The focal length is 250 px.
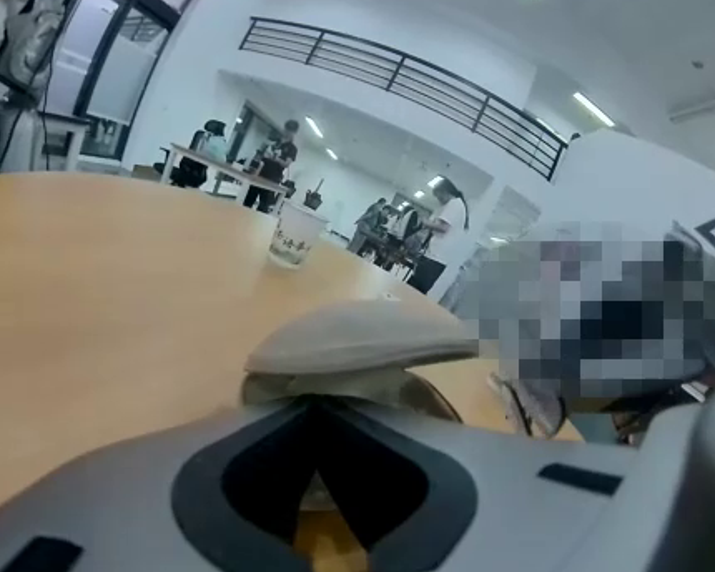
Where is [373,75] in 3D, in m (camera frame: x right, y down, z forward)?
(0.376, -3.277, 3.244)

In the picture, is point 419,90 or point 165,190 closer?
point 165,190

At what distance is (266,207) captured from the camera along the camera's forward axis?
9.667 feet

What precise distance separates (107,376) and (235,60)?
18.144 ft

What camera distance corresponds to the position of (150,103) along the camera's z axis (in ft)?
7.964

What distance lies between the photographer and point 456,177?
4143 mm

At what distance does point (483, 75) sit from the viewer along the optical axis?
3.133 metres

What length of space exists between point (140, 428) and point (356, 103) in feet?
14.359

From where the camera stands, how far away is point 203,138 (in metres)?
2.000

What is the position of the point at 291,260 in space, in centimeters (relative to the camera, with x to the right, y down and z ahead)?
(-9.4, -3.7, 35.1)

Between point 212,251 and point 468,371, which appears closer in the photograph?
point 212,251

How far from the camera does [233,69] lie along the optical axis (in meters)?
3.226

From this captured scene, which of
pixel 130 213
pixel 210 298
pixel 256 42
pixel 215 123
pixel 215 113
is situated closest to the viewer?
pixel 210 298

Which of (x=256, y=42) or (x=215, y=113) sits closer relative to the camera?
(x=256, y=42)

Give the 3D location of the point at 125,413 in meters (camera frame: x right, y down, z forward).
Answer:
(-0.105, 0.063, 0.081)

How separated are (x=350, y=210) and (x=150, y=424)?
5.250m

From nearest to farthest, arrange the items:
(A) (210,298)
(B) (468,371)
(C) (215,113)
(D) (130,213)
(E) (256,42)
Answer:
(A) (210,298) < (D) (130,213) < (B) (468,371) < (E) (256,42) < (C) (215,113)

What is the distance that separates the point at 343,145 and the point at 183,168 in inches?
131.21

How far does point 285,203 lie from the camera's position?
0.339 metres

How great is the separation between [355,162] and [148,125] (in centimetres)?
388.6

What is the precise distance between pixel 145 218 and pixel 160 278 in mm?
147

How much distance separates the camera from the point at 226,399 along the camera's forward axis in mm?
125

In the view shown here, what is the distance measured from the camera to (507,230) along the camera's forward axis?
396.1 cm
